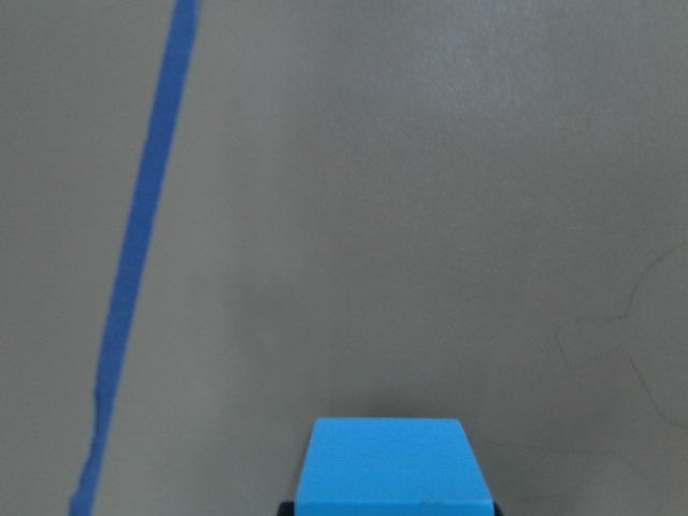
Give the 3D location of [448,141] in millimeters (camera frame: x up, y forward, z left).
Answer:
(44, 188, -40)

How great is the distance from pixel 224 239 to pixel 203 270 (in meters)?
0.01

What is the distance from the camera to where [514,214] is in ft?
0.62

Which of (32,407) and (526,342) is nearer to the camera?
(526,342)

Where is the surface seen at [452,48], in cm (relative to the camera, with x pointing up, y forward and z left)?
(7.7, 18.5, -4.0)

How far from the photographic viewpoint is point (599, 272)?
0.618 ft

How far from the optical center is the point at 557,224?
0.617ft

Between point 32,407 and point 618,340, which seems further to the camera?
point 32,407

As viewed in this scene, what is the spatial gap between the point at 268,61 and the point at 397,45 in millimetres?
50

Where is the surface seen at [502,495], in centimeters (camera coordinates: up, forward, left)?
(-9.5, 19.6, -6.3)

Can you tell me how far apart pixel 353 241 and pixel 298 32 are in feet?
0.27

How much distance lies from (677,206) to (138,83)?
0.21m

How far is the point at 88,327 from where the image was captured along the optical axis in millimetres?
207

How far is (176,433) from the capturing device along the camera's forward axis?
20.7cm

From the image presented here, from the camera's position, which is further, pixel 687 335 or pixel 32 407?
pixel 32 407

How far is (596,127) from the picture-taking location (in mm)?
183

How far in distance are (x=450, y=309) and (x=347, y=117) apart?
3.31 inches

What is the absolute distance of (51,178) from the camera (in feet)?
0.67

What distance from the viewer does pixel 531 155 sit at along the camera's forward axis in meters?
0.19

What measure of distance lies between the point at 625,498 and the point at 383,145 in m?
0.17

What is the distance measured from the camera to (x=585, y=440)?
190 mm
